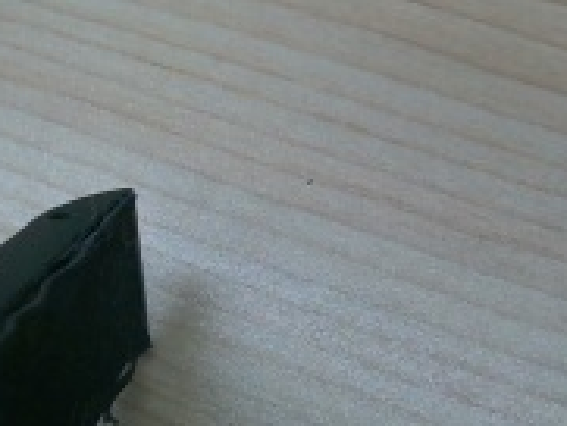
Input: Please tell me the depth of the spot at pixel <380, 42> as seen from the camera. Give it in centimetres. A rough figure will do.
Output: From the viewpoint of this photo, the spot at pixel <380, 42> is 12 centimetres away.
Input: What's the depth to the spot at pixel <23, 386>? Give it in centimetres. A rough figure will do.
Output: From the viewpoint of this photo, the spot at pixel <23, 386> is 7 centimetres away.
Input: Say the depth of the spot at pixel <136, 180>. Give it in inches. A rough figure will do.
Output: The spot at pixel <136, 180> sits 5 inches from the camera.
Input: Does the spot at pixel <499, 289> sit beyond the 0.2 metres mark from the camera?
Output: No.
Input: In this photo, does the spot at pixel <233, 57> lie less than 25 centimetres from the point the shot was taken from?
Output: Yes.
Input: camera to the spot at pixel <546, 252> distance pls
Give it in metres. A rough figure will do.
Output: The estimated depth of the spot at pixel <546, 252> from the camera is 0.10 metres.
